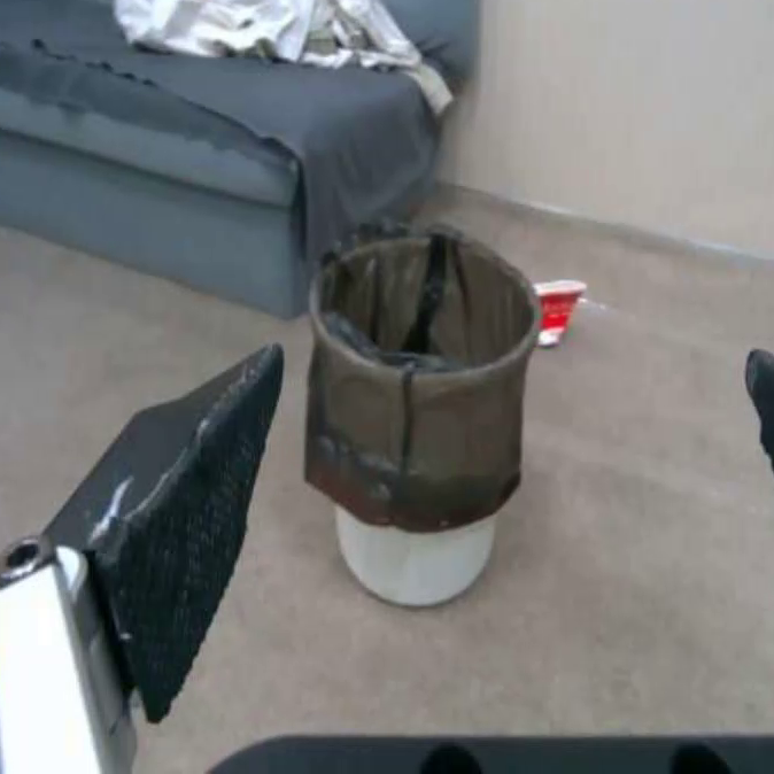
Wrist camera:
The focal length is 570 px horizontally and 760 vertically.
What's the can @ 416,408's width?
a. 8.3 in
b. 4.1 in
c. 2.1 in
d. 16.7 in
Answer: a
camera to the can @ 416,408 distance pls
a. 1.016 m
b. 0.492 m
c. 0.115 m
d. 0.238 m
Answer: b
